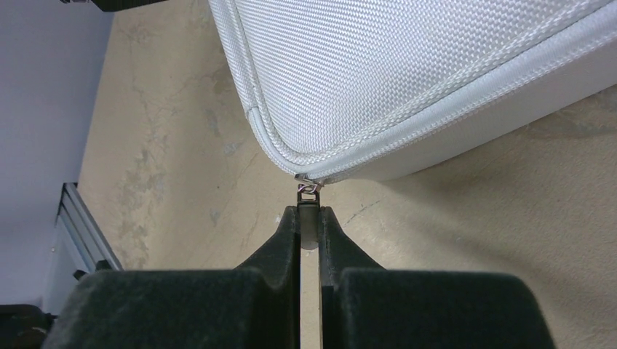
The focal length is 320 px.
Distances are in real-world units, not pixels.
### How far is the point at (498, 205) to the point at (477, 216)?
about 1.2 cm

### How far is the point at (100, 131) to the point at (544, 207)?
about 55.4 cm

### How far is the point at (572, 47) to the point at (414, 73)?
about 4.2 cm

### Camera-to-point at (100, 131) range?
about 47.8 cm

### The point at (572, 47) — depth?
about 8.4 cm

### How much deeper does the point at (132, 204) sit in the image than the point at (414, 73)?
about 31.1 cm

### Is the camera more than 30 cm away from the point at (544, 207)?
no

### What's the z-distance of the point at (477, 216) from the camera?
about 17.6 cm

